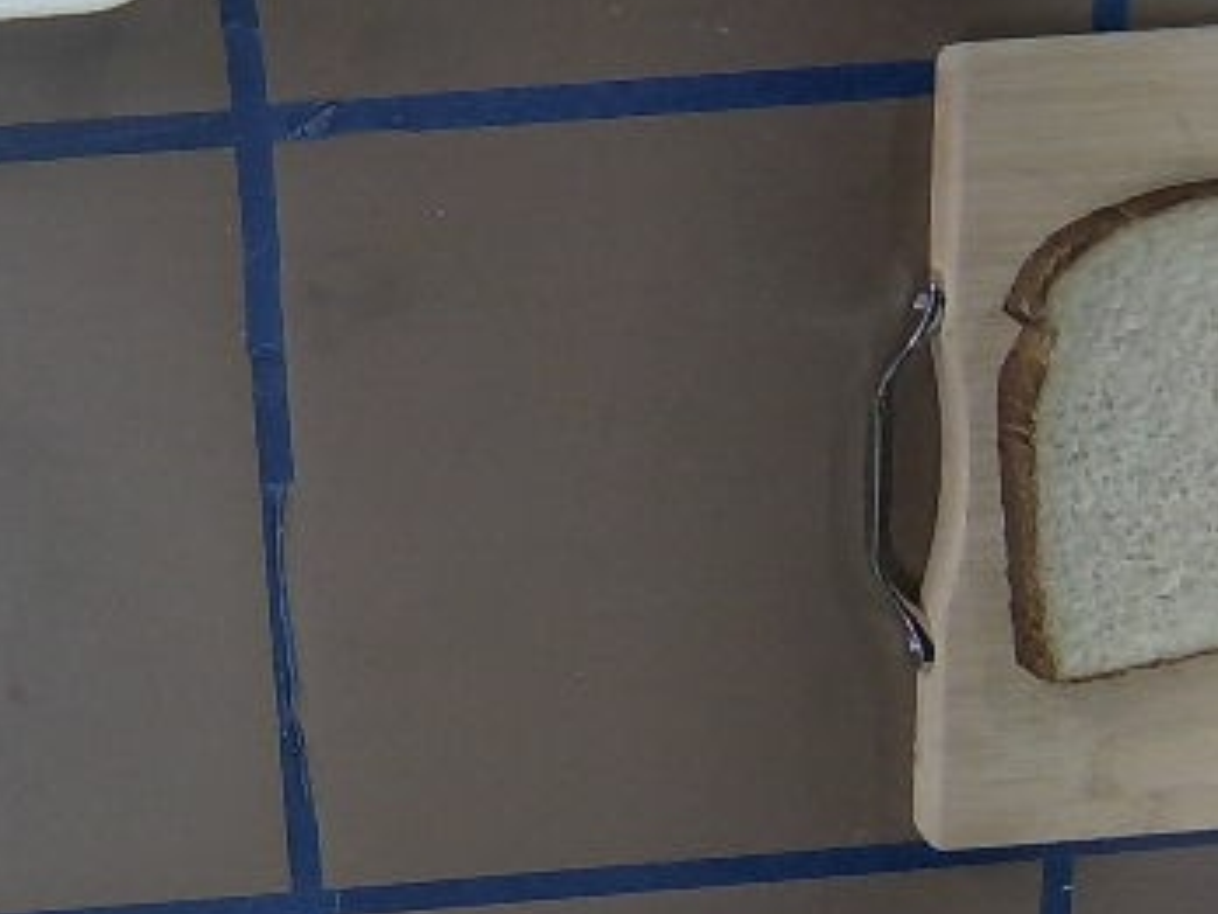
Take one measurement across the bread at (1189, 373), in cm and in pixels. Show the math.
Actual size: about 13.3 cm
Edges: (1174, 187), (1213, 648)
Apparent size = sqrt((1213 - 1174)^2 + (648 - 187)^2) = 463 px
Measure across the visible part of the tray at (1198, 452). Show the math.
Actual size: about 23.8 cm
Edges: (1198, 29), (1198, 828)
Apparent size = 828 - 29 = 799 px
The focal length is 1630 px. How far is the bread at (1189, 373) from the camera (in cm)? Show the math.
Distance = focal length * actual size / apparent size = 1630 * 13.3 / 463 = 46.8 cm
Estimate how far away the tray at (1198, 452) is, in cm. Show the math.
Distance = focal length * actual size / apparent size = 1630 * 23.8 / 799 = 48.6 cm
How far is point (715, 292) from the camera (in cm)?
46.3
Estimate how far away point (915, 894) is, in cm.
51.8
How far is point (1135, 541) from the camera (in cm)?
46.0
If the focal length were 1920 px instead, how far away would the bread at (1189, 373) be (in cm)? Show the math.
Distance = focal length * actual size / apparent size = 1920 * 13.3 / 463 = 55.2 cm
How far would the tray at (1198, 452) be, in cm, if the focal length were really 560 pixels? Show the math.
Distance = focal length * actual size / apparent size = 560 * 23.8 / 799 = 16.7 cm
